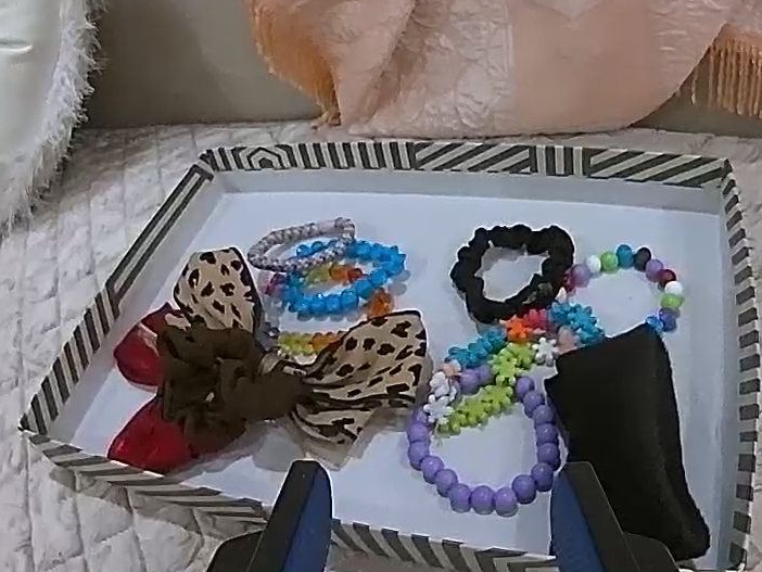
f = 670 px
teleop here, will the black scrunchie at (554,244) fit between the pads at 200 mm open? -> yes
Based on this photo, what's the distance between the leopard bow at (198,353) and the black scrunchie at (554,244) in millimeters? -> About 177 mm apart.
